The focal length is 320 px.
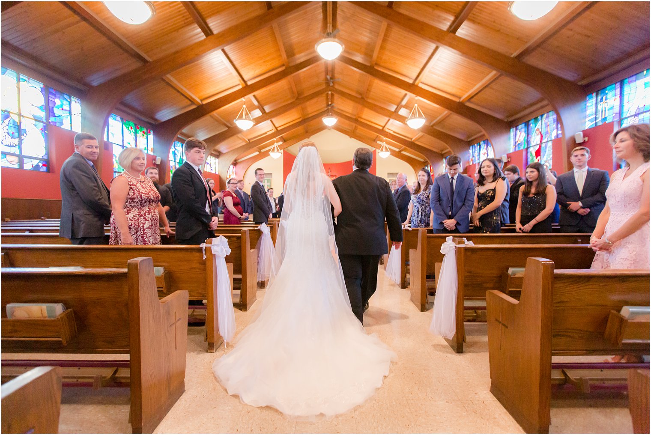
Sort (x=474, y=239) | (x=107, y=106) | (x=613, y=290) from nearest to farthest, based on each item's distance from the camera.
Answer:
(x=613, y=290) → (x=474, y=239) → (x=107, y=106)

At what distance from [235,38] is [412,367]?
21.0ft

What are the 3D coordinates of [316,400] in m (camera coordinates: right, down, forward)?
(-0.04, 0.90, 1.56)

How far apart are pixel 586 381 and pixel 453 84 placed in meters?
7.90

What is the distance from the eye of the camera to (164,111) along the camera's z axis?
340 inches

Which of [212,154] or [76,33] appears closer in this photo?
[76,33]

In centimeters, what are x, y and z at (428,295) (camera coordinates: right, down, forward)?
(122, 92, 375)

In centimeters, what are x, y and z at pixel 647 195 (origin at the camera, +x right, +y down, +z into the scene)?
(167, -11, 165)

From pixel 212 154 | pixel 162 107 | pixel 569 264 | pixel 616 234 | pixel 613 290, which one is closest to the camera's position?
pixel 613 290

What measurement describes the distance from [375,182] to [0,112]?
205 inches

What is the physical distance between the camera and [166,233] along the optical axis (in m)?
3.24

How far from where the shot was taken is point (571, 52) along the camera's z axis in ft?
18.3

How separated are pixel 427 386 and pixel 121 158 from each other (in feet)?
8.44

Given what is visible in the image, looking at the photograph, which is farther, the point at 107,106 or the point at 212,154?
the point at 212,154

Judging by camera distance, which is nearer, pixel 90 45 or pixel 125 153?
pixel 125 153

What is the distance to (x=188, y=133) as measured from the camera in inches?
426

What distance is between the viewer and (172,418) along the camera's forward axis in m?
1.52

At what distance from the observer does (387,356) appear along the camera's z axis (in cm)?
202

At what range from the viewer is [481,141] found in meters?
10.9

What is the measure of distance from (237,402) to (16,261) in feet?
5.73

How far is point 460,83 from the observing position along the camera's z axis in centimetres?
782

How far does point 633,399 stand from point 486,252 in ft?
4.11

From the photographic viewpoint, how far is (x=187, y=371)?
77.7 inches
